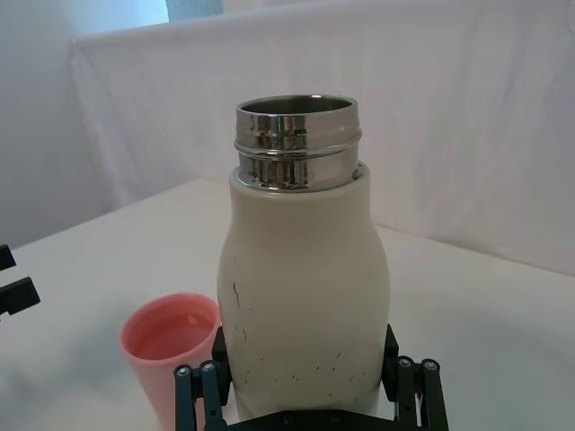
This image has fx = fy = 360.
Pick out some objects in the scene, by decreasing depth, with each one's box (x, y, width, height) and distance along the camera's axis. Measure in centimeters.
- white curtain: [75, 0, 500, 274]; 38.2 cm
- pink plastic cup: [120, 294, 100, 137]; 27.2 cm

